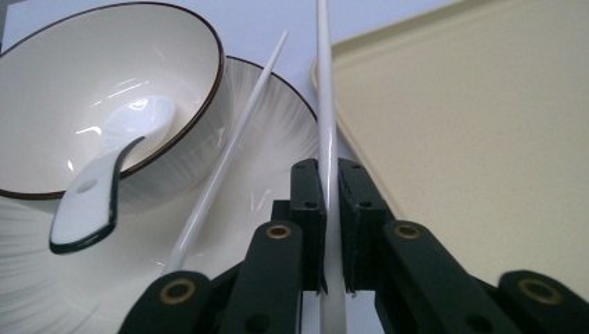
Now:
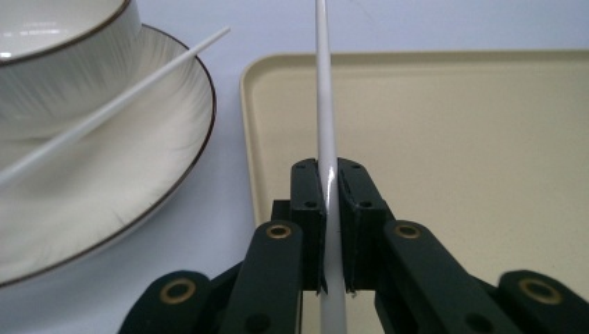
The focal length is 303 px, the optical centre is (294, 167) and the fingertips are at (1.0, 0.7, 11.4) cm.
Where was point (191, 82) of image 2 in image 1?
[275, 100]
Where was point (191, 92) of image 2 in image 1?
[278, 109]
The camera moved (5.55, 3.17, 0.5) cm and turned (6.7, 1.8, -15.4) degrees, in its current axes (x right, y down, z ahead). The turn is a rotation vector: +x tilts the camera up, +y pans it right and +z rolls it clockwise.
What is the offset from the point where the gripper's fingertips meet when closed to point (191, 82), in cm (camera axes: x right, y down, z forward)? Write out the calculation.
Same point in image 1: (275, 100)
Lens distortion: small
Without the rotation = (275, 100) rotated by (-6.7, -1.8, 15.4) degrees = (279, 132)
Shift in x = 279 - 191 = 88 px
Pixels from centre = 279 - 294 = -15 px
Depth = (focal length * move right - pixels from centre * move ahead) / shift = (303 * 5.55 - (-15) * 0.5) / 88 = (1681.65 - (-7.5)) / 88 = 1689.15 / 88 = 19.2 cm
Right of the camera = (x - centre x) * depth / focal length = (191 - 294) * 19.2 / 303 = -6.5 cm
Down from the camera = (y - centre y) * depth / focal length = (82 - 167) * 19.2 / 303 = -5.4 cm
Offset = (right, down, depth) - fingertips = (-6.5, -5.4, 19.2) - (1.0, 0.7, 11.4) = (-7.5, -6.1, 7.8) cm
Would the fingertips close on that exact spot? no
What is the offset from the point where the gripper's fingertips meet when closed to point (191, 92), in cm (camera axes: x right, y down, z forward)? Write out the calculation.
Same point in image 1: (278, 109)
Lens distortion: small
Without the rotation = (278, 109) rotated by (-6.7, -1.8, 15.4) degrees = (280, 141)
Shift in x = 280 - 191 = 89 px
Pixels from centre = 280 - 294 = -14 px
Depth = (focal length * move right - pixels from centre * move ahead) / shift = (303 * 5.55 - (-14) * 0.5) / 89 = (1681.65 - (-7)) / 89 = 1688.65 / 89 = 19.0 cm
Right of the camera = (x - centre x) * depth / focal length = (191 - 294) * 19.0 / 303 = -6.5 cm
Down from the camera = (y - centre y) * depth / focal length = (92 - 167) * 19.0 / 303 = -4.7 cm
Offset = (right, down, depth) - fingertips = (-6.5, -4.7, 19.0) - (1.0, 0.7, 11.4) = (-7.5, -5.4, 7.6) cm
Would the fingertips close on that exact spot? no
